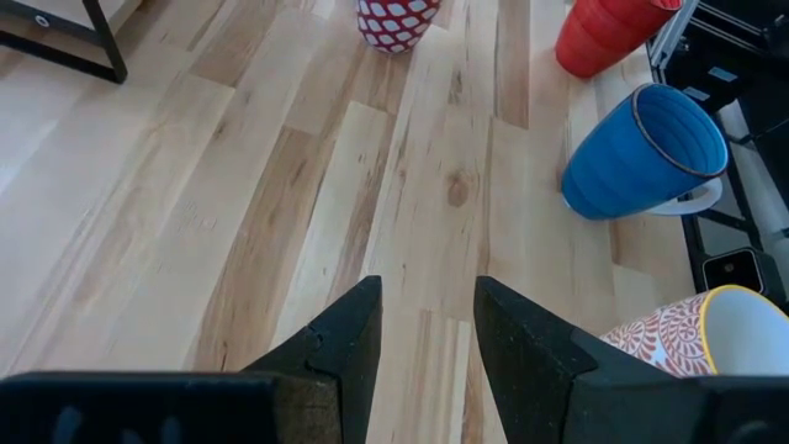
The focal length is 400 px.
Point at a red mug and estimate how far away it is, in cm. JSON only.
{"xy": [609, 26], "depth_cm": 40.4}
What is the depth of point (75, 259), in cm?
23.4
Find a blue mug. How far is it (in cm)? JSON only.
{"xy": [654, 153], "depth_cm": 28.3}
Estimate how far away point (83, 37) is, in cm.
25.7
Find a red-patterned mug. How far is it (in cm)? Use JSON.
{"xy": [392, 20], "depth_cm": 35.2}
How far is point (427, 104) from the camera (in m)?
0.375
